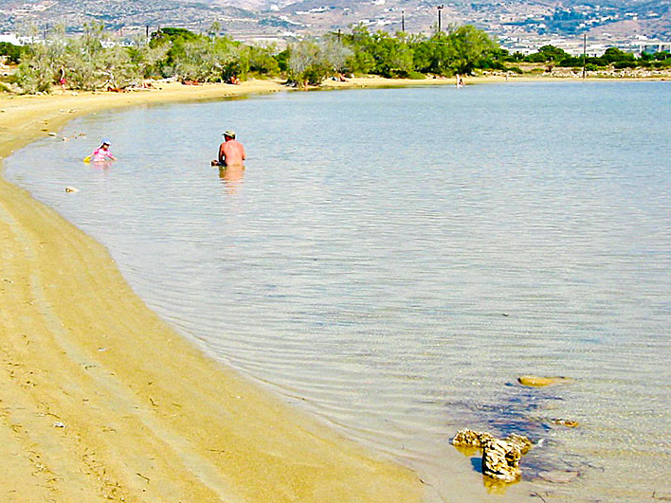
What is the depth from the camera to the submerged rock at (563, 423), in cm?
593.8
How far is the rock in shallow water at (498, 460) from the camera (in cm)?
514.5
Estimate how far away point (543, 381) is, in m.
6.73
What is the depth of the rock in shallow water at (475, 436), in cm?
558.0
